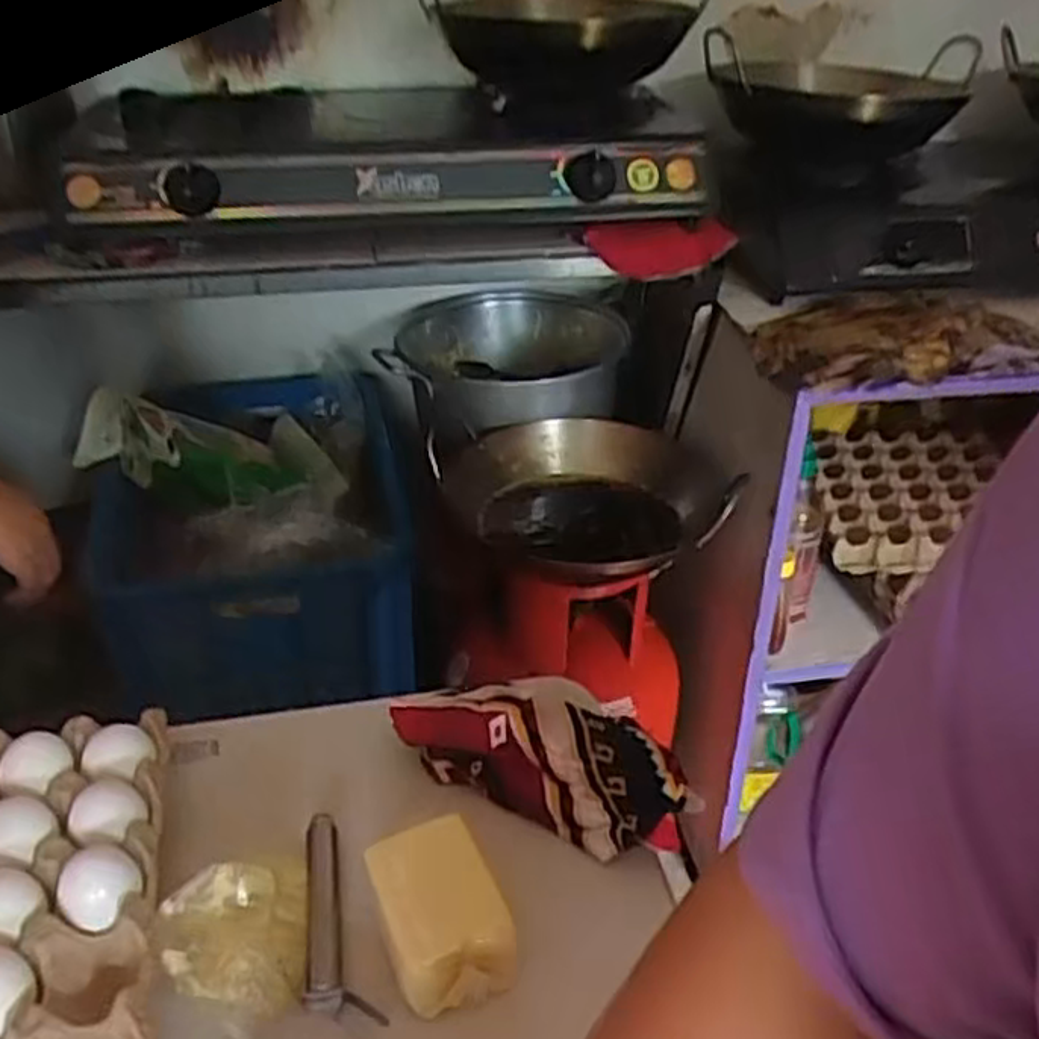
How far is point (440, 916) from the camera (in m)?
0.513
